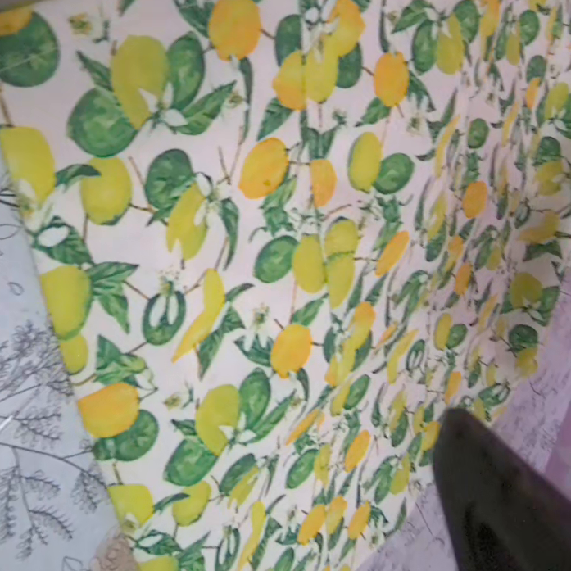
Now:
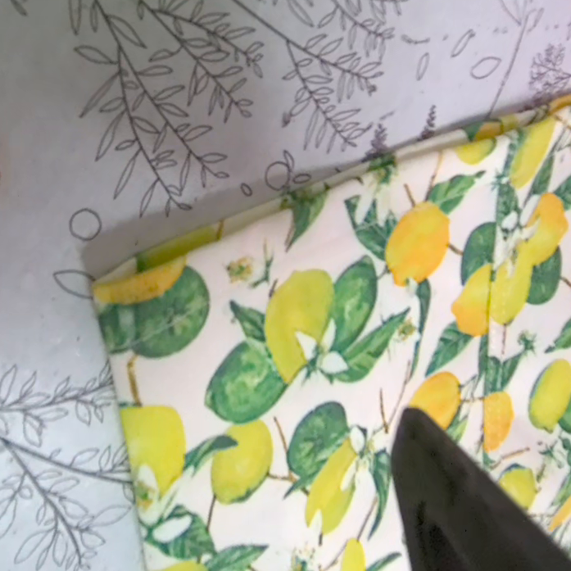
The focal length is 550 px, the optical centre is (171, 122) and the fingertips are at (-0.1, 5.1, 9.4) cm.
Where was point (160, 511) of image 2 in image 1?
[41, 219]
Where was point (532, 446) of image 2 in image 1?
[353, 203]
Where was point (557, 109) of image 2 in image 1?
out of view
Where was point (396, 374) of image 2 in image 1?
[232, 136]
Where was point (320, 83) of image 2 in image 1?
out of view
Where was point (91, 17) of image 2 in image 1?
out of view
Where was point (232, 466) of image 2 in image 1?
[98, 193]
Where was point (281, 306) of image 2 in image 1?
[123, 64]
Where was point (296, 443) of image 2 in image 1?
[151, 180]
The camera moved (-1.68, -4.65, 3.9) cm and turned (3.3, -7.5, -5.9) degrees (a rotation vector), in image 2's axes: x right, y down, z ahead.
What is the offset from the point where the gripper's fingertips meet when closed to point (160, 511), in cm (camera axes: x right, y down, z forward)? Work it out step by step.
In image 1: (41, 219)
Lens distortion: small
Without the rotation = (41, 219) rotated by (-3.3, 7.5, 5.9) degrees = (103, 239)
Parallax in y = 239 - 511 = -272 px
Pixels from centre = 239 - 122 = 117 px
Depth = (focal length · move down - pixels from centre · move ahead) / parallax = (550 · (-4.65) - 117 · 3.9) / (-272) = (-2557.5 - 456.3) / (-272) = -3013.8 / (-272) = 11.1 cm
Right of the camera ≈ -0.2 cm
Down from the camera ≈ 7.3 cm
Offset = (right, down, depth) - fingertips = (-0.2, 7.3, 11.1) - (-0.1, 5.1, 9.4) = (-0.1, 2.2, 1.7) cm
Would closing now pinch that exact spot? no
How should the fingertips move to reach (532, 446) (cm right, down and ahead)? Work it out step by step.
In image 1: (353, 203)
Lens distortion: small, but non-square pixels can throw off triangulation
Depth ≈ 20.2 cm
Right of the camera ≈ 13.3 cm
Down from the camera ≈ 11.1 cm
Offset = (right, down, depth) - fingertips = (13.3, 11.1, 20.2) - (-0.1, 5.1, 9.4) = (13.4, 6.0, 10.8) cm
Would closing now pinch that exact spot? no
